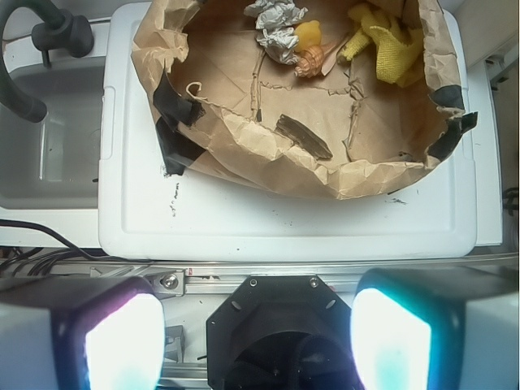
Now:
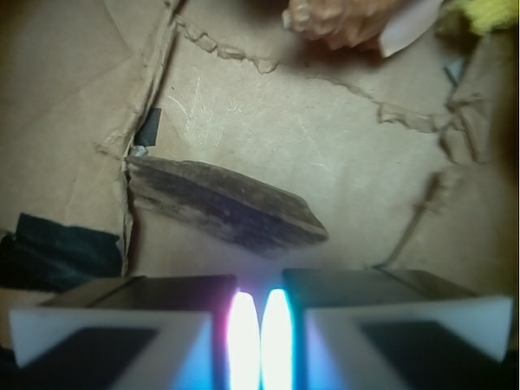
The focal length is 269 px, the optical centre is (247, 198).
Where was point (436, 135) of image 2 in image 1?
[348, 93]
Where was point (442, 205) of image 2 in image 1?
[358, 113]
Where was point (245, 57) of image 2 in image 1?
[282, 87]
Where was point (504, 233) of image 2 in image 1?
[383, 116]
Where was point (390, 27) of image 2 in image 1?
[323, 66]
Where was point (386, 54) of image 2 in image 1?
[324, 74]
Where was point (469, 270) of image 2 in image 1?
[376, 132]
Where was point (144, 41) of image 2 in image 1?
[249, 89]
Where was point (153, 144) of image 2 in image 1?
[261, 120]
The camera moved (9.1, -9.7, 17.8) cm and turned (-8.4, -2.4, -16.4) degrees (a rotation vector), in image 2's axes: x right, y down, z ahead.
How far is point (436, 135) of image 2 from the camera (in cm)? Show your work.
In image 1: (348, 93)
Lens distortion: too large to triangulate
Estimated depth ≈ 9.2 cm
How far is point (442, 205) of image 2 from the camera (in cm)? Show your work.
In image 1: (358, 113)
Lens distortion: too large to triangulate
Estimated depth ≈ 9.4 cm
